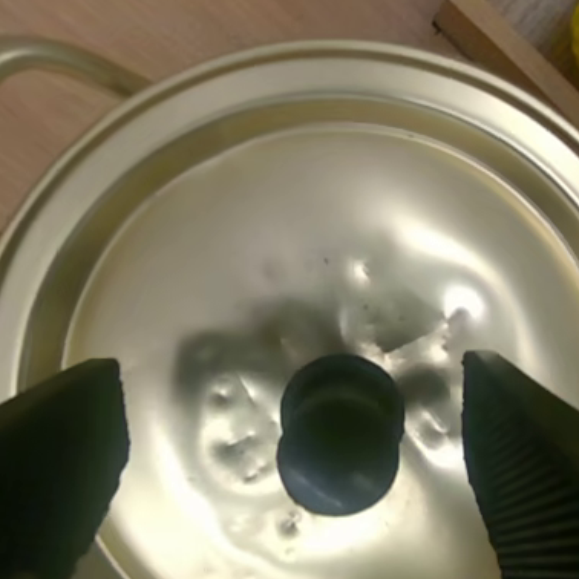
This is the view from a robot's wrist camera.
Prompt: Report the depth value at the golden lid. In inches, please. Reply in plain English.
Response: The golden lid has a depth from the camera of 5.5 in.

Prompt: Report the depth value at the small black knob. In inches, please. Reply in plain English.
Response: The small black knob has a depth from the camera of 4.3 in.

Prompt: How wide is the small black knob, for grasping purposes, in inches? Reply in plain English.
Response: The small black knob is roughly 0.9 in across.

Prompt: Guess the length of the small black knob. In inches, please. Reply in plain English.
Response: The physical length of the small black knob comes to roughly 1.3 in.

